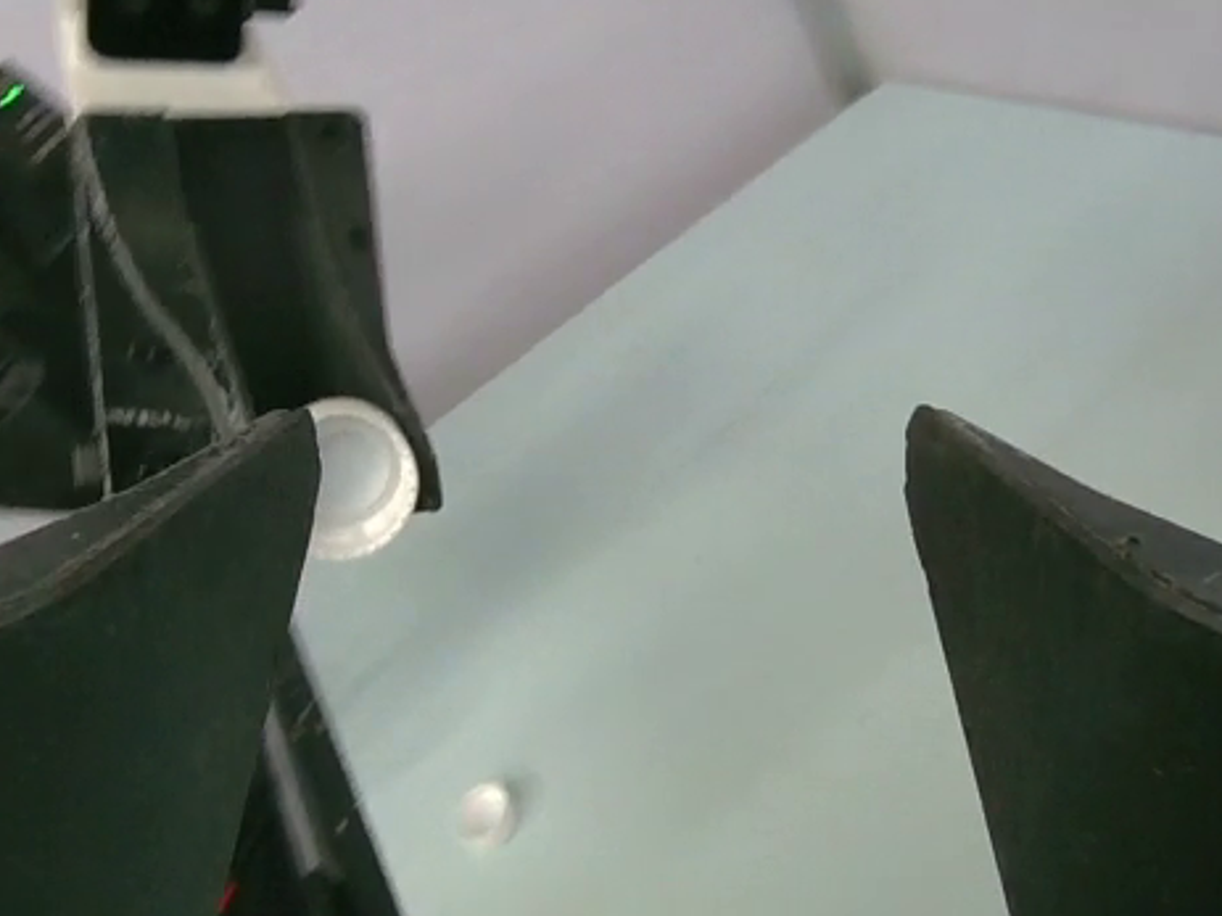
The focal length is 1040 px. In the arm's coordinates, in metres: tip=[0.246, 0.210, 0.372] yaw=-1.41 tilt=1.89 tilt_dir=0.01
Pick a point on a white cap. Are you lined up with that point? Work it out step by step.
White cap: at (368, 492)
Where the gripper would land if it went straight down: below the picture
Offset right in the picture ≈ -0.067 m
Offset up in the picture ≈ 0.045 m
Picture right, in the arm's axes = (cos(yaw), sin(yaw)) = (cos(-1.41), sin(-1.41)) = (0.160, -0.987)
Picture up, in the arm's axes = (-sin(yaw), cos(yaw)) = (0.987, 0.160)
Move = offset right × picture right + offset up × picture up = -0.067 × (0.160, -0.987) + 0.045 × (0.987, 0.160) = (0.034, 0.073) m
Goal = tip + move = (0.246, 0.210) + (0.034, 0.073) = (0.280, 0.283) m
Distance to move = √(0.034² + 0.073²) = 0.081 m
Lined up (within 0.02 m)? 0.081 ≥ 0.02, so no
